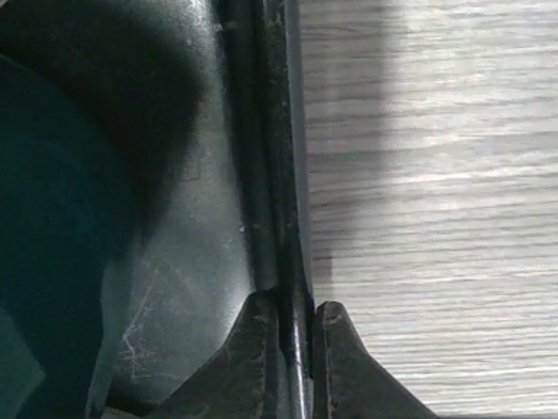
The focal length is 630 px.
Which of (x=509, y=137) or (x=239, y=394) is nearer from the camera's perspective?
(x=239, y=394)

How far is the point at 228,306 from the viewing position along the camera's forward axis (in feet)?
0.535

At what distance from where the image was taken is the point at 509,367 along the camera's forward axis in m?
0.174

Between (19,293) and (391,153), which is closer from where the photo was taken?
(19,293)

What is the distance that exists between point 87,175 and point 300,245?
0.164 feet

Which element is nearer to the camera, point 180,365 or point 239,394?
point 239,394

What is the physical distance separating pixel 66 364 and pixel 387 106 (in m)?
0.079

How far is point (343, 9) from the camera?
12.0cm

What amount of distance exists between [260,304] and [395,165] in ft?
0.140

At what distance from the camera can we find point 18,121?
114mm

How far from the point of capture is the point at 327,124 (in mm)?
134

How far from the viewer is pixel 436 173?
140 mm

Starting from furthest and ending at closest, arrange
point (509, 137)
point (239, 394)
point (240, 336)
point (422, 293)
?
1. point (422, 293)
2. point (509, 137)
3. point (240, 336)
4. point (239, 394)

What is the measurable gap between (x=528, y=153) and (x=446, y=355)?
0.065 metres

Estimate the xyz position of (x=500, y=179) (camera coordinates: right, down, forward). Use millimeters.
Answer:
(50, -7, 140)

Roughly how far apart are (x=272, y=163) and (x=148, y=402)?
3.46 inches

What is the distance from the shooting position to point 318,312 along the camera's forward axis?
0.431ft

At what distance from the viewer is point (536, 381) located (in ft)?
0.582

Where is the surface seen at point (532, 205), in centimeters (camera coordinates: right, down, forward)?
(5.9, -0.1, 14.3)

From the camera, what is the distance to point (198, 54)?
124mm

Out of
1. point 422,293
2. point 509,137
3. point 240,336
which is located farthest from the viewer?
point 422,293

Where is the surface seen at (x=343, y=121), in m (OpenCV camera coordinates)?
(0.014, -0.018, 0.133)

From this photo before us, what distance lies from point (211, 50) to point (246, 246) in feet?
0.160
